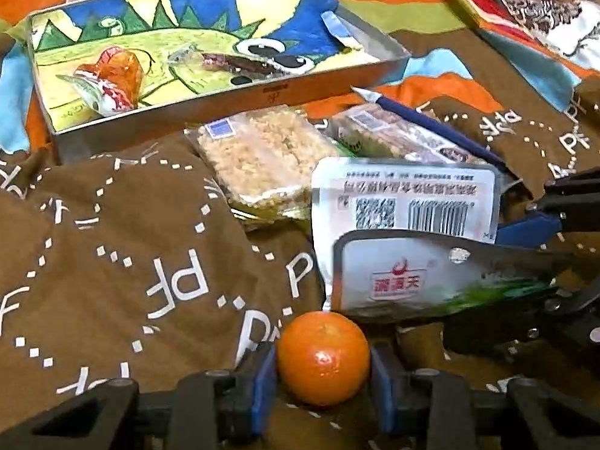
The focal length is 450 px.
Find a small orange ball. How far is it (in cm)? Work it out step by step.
Location: (320, 351)
Edges: (323, 312), (323, 406)
Apparent size = 406 - 312 = 94 px
Physical size ≈ 3.1 cm
Depth = focal length * physical size / apparent size = 450 * 3.1 / 94 = 14.8 cm
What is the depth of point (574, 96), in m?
0.39
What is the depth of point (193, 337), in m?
0.18
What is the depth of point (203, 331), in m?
0.18
